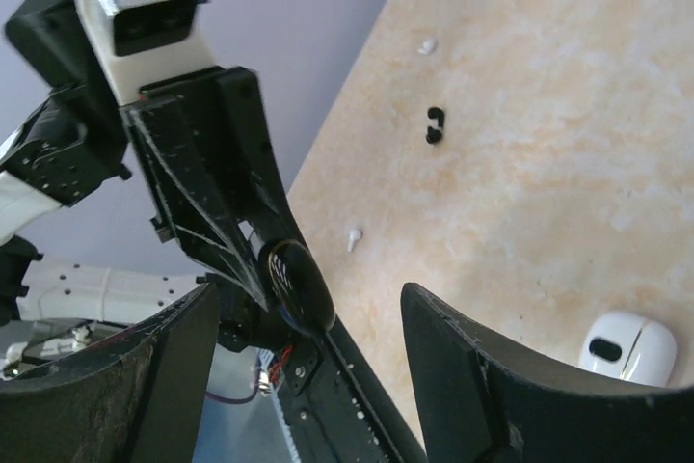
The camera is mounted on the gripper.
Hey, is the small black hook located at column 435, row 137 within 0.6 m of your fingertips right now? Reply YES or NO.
YES
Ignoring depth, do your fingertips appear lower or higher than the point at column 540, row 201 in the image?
lower
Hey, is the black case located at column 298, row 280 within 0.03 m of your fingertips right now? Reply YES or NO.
NO
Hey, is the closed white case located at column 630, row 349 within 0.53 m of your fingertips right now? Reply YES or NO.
YES
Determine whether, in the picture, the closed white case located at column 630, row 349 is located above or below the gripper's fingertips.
below
